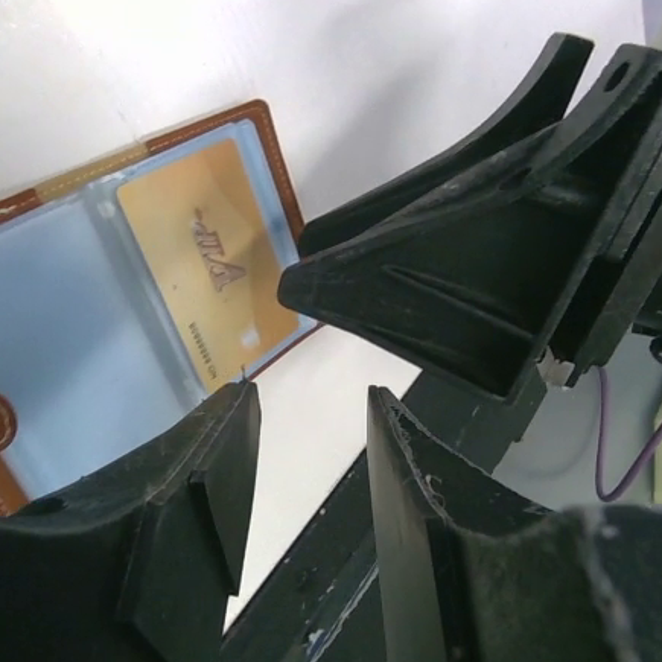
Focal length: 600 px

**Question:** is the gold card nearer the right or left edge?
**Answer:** Left

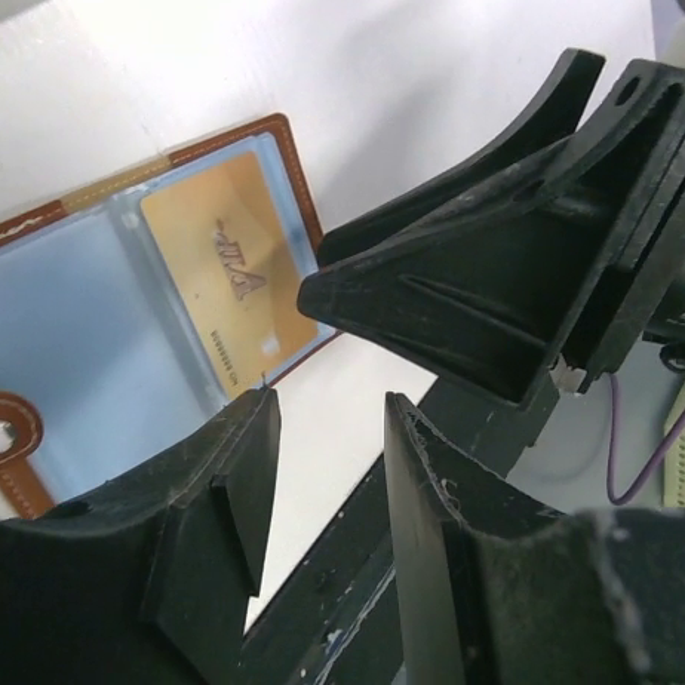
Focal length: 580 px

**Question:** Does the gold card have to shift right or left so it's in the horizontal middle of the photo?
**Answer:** Right

